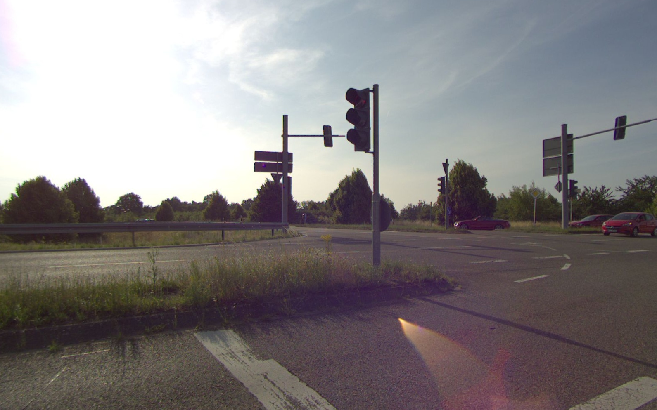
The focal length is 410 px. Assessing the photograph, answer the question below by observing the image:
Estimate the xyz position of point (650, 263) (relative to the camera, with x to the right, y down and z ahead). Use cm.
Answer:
(888, 156, 1178)

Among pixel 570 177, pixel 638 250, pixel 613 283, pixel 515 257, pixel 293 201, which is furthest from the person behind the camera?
pixel 293 201

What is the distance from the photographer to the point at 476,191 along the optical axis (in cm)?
4601

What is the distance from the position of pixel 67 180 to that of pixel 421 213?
54.0 metres

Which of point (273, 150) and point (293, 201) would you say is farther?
point (293, 201)

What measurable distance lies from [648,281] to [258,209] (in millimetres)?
58063

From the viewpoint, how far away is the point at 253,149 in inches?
1006

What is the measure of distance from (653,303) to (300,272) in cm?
558

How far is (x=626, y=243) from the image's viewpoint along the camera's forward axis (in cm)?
1834

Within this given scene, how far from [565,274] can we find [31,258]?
12.7 meters

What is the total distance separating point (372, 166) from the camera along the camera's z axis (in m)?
7.88

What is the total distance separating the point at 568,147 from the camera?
97.4ft

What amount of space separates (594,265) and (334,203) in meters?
46.6

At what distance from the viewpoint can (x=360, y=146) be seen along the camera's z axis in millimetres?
7845

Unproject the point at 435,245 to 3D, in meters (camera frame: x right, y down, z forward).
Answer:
(4.01, 1.46, 15.49)

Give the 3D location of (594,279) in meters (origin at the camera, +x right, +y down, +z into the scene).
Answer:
(5.52, 1.50, 8.83)

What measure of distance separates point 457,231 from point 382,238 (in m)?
7.81

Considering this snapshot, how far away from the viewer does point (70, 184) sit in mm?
51926

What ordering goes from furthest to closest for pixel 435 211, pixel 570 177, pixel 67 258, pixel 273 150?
pixel 435 211, pixel 570 177, pixel 273 150, pixel 67 258

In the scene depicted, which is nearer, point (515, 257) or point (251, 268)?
point (251, 268)

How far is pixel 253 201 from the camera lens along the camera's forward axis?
216 ft

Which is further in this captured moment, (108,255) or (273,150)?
(273,150)

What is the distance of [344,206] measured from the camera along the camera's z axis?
55841mm
